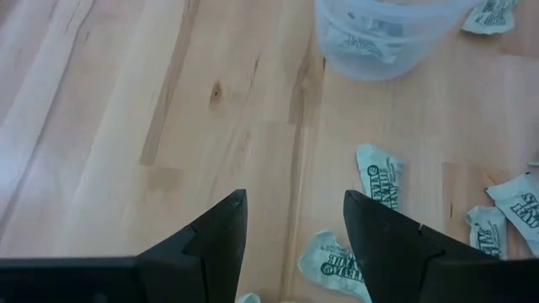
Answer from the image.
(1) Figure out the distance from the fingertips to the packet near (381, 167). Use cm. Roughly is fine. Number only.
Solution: 10
